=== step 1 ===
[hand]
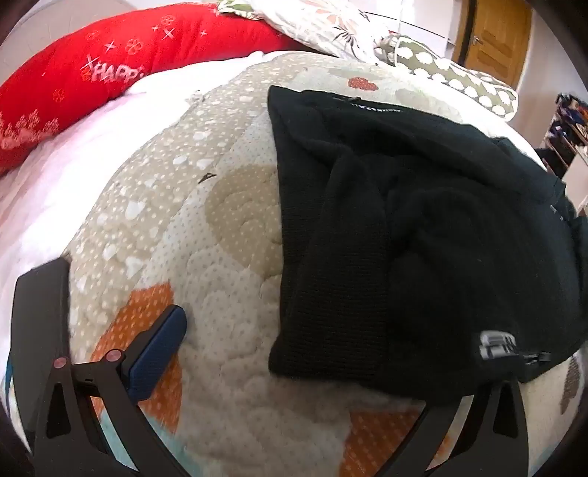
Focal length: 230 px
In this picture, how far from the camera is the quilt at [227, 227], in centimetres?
12.9

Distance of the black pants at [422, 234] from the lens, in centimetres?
9.9

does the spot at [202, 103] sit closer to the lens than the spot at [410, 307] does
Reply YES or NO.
NO

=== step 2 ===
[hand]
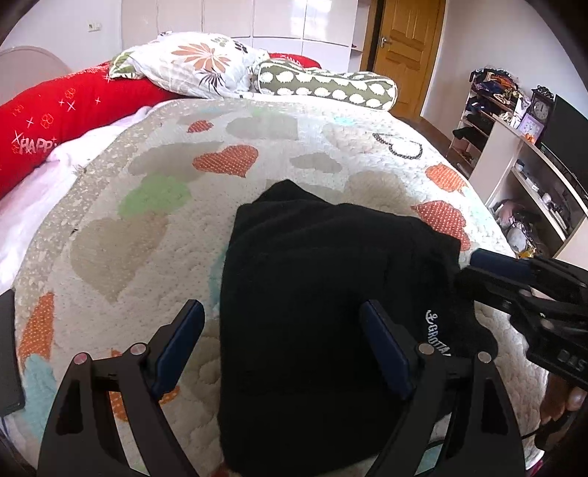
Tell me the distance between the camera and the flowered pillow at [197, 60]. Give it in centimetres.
43.2

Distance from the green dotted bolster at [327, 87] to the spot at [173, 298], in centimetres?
61.0

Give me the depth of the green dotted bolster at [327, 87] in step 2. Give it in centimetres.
51.4

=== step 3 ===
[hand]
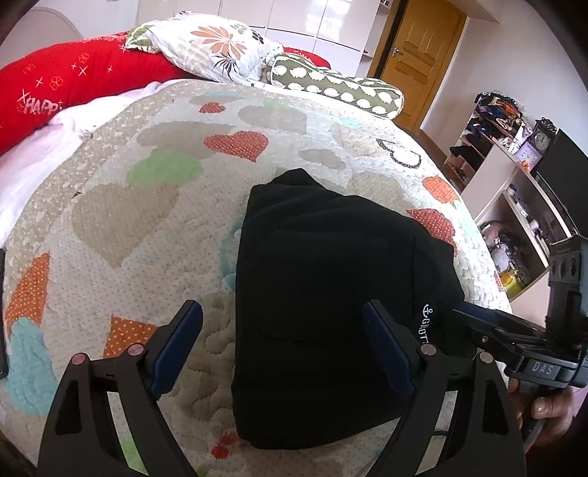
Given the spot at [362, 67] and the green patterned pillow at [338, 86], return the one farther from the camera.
spot at [362, 67]

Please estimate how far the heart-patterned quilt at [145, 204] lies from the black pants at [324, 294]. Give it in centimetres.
18.3

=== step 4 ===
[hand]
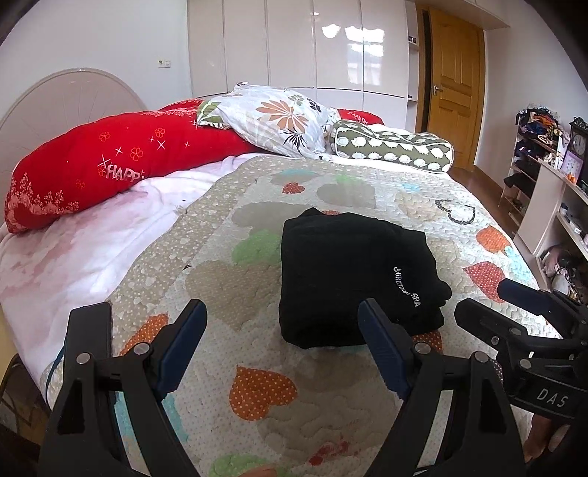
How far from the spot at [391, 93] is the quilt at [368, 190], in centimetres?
185.1

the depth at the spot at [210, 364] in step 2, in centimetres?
12.5

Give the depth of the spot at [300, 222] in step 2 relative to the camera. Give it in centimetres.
16.6

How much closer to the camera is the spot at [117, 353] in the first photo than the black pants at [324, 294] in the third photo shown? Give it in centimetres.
7.0

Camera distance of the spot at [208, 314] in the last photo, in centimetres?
23.8

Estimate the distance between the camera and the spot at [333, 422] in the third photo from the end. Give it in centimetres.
9.2

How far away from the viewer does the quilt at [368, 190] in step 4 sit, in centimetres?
46.7

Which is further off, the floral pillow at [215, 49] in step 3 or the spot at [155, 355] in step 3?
floral pillow at [215, 49] in step 3

